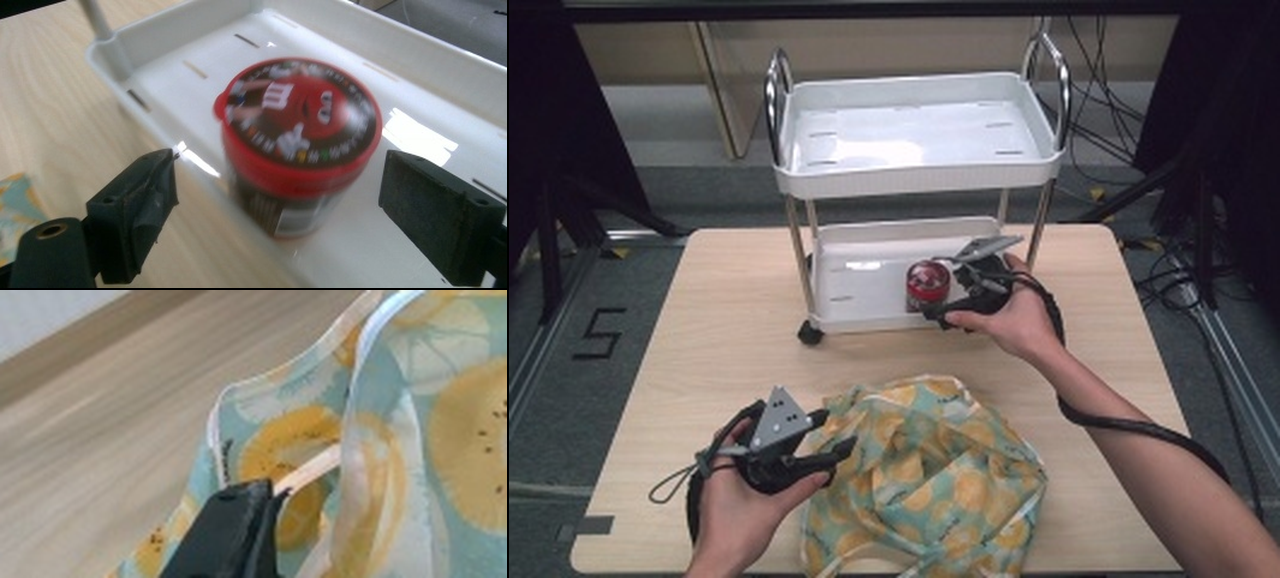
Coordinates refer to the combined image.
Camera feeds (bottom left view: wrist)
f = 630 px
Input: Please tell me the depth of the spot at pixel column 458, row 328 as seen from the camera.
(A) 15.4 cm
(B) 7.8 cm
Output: (A)
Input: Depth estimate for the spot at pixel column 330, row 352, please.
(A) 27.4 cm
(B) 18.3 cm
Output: (B)
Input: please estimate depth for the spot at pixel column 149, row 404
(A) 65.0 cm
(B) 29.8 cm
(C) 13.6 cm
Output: (B)
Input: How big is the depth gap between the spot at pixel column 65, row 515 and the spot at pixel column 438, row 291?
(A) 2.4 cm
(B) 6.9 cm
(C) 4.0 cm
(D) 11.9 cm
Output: (D)
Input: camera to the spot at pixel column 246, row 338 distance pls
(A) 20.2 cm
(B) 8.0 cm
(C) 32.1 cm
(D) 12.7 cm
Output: (C)
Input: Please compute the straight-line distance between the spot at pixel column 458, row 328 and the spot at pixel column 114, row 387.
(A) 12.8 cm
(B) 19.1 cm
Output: (B)
